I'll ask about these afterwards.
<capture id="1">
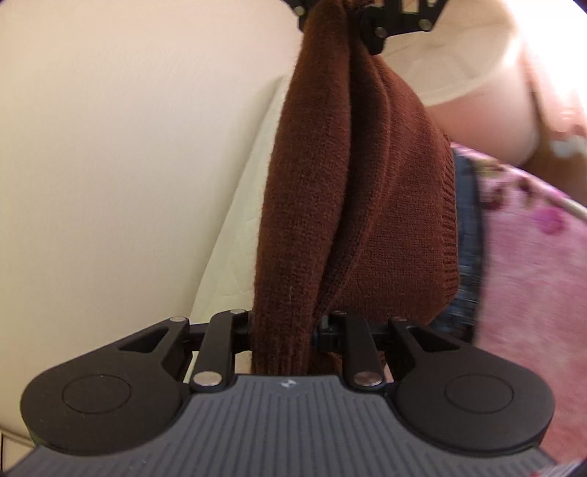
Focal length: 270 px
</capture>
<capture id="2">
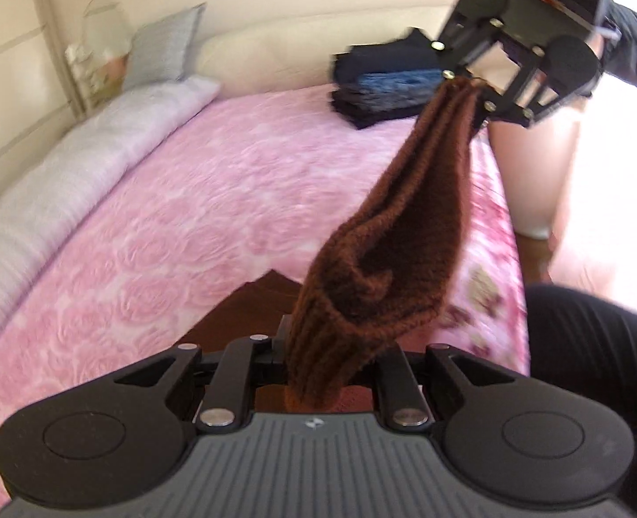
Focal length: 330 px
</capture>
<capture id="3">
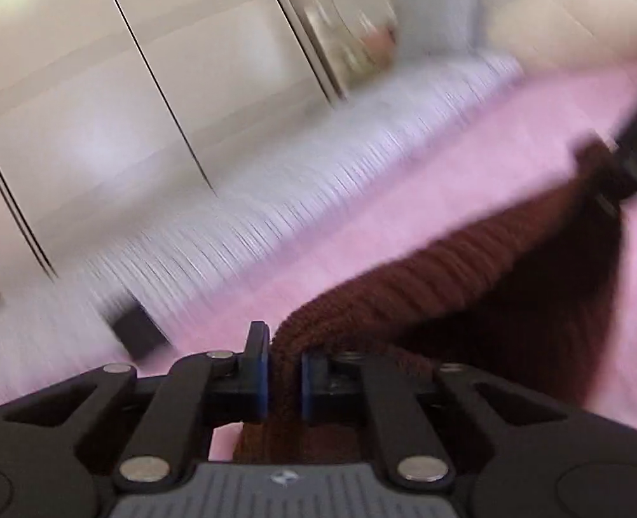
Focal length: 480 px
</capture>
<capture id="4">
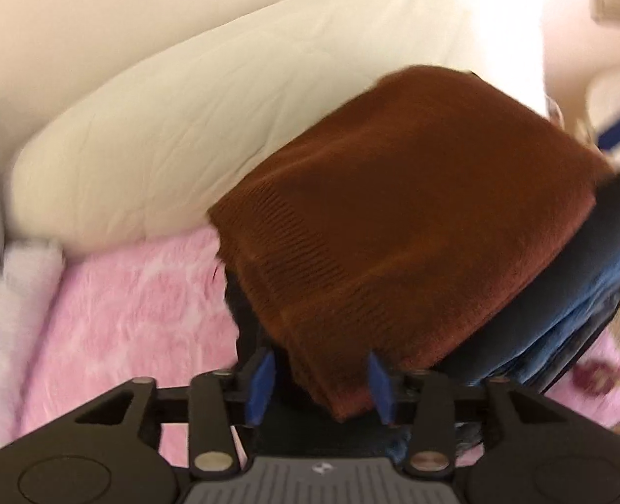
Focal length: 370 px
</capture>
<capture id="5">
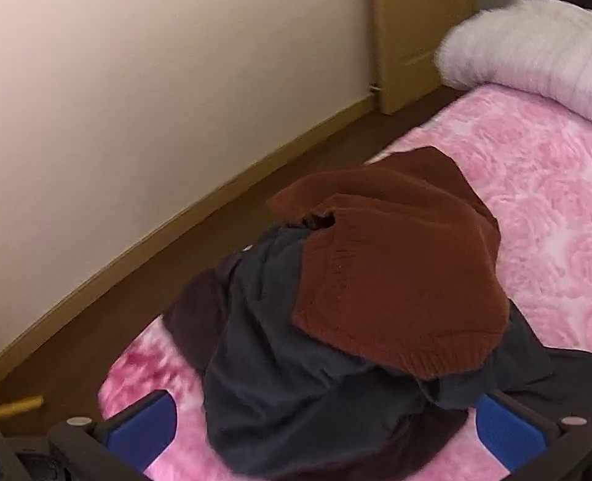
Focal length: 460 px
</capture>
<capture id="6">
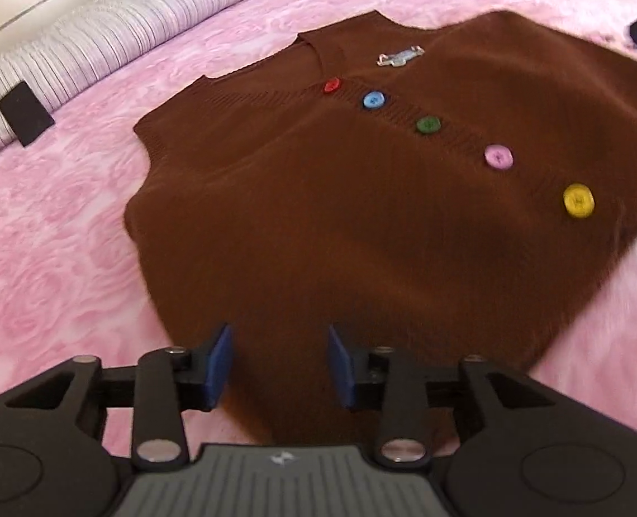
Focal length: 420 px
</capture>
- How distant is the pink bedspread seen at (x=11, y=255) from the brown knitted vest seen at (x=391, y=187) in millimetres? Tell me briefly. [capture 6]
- Roughly 383 mm in a straight line.
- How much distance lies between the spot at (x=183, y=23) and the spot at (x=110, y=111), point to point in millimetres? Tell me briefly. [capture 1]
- 296 mm or so.
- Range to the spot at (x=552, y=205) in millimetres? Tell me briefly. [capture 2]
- Around 912 mm.
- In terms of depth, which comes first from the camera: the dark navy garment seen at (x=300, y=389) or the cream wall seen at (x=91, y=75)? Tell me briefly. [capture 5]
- the dark navy garment
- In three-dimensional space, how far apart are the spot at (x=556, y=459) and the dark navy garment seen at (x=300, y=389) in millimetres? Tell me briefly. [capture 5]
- About 300 mm.
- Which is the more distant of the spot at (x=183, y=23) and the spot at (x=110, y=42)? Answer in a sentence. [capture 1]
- The spot at (x=183, y=23) is further away.
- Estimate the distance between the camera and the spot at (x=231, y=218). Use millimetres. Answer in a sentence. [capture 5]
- The depth is 1453 mm.
